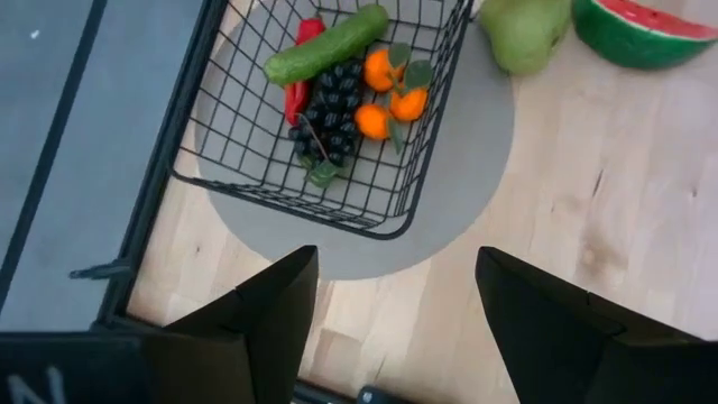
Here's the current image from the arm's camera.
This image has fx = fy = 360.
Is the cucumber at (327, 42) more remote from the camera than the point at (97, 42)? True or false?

False

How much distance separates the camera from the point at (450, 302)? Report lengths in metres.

Approximately 0.383 metres

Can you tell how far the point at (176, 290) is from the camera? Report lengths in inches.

Approximately 17.0 inches

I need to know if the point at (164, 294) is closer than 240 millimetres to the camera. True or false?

False

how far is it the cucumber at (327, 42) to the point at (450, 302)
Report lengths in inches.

Approximately 12.0 inches

